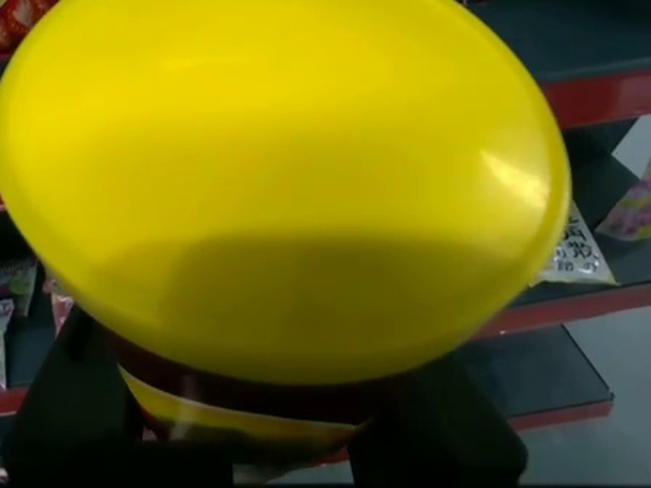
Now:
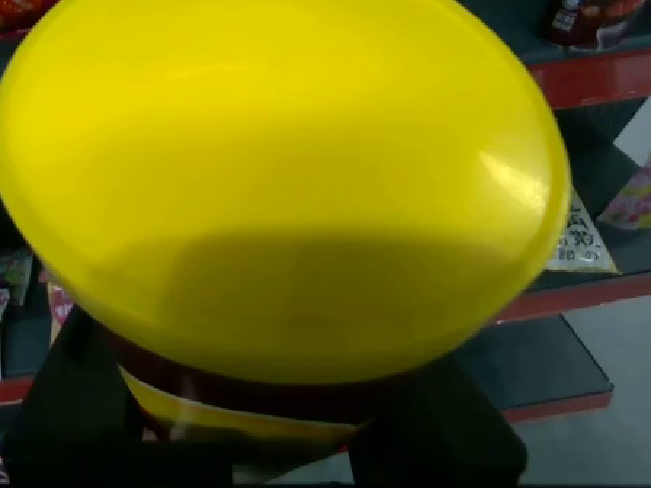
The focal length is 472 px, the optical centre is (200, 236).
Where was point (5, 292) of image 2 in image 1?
[9, 303]
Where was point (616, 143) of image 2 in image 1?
[615, 154]
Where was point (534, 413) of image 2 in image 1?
[534, 422]
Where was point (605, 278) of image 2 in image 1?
[603, 289]
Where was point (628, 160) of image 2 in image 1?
[627, 171]
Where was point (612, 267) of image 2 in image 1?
[610, 279]
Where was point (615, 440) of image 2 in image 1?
[616, 449]
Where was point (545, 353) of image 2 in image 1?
[546, 362]
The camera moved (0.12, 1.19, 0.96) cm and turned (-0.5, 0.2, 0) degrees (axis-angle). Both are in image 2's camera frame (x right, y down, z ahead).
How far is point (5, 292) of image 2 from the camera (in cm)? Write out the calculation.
Match in image 1: (9, 303)
Lens distortion: small
Without the rotation = (9, 303) rotated by (0.5, -0.2, 0) degrees = (7, 299)
Disparity in y = 299 - 292 = 7 px, too small to triangulate
Depth by eye ≈ 73.8 cm
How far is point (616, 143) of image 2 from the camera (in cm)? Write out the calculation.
Match in image 1: (615, 154)
Lens distortion: small
Without the rotation = (615, 154) rotated by (0.5, -0.2, 0) degrees = (613, 150)
Disparity in y = 150 - 143 = 7 px, too small to triangulate
Depth by eye ≈ 88.7 cm
